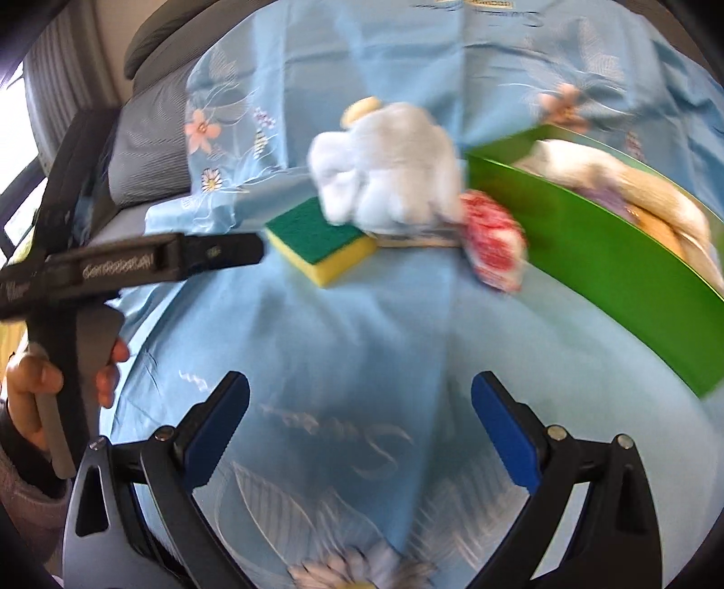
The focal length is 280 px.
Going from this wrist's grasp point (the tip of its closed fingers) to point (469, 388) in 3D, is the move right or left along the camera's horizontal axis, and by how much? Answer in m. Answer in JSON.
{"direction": "right", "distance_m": 0.057}

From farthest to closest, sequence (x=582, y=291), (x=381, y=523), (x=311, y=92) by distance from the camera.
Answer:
(x=311, y=92), (x=582, y=291), (x=381, y=523)

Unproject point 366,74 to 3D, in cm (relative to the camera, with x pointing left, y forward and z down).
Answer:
(-0.4, 28.5, -29.7)

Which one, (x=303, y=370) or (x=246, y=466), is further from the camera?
(x=303, y=370)

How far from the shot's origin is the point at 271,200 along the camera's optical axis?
0.296 m

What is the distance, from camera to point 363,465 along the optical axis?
4.79 inches

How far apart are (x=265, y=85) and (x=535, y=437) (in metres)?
0.505

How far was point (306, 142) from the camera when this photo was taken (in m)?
0.362

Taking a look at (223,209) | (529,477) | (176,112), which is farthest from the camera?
(176,112)

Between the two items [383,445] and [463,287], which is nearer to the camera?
[383,445]

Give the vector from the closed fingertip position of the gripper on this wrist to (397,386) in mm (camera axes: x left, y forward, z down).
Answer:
(-18, 20, 14)

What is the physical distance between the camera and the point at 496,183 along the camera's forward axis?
173mm

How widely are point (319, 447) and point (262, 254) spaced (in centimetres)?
11.2

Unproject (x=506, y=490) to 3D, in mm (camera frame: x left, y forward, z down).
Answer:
(-68, 95, 92)

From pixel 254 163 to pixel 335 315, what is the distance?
13.54 inches

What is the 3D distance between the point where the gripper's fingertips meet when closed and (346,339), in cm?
5.1

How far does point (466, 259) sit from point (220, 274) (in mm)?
232

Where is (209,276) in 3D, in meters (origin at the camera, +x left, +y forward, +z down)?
(0.160, 0.257, -0.021)

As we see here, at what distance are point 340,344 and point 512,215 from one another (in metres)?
0.153

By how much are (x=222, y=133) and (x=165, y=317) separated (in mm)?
355

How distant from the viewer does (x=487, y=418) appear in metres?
0.093

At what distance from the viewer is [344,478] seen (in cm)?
11.9

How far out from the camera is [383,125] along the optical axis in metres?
0.150

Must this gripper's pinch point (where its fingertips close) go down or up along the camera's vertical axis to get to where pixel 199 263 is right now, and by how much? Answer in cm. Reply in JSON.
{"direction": "up", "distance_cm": 5.1}

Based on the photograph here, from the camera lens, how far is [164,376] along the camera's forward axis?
0.179 metres

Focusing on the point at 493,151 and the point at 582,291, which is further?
the point at 493,151

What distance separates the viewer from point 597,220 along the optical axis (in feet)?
0.389
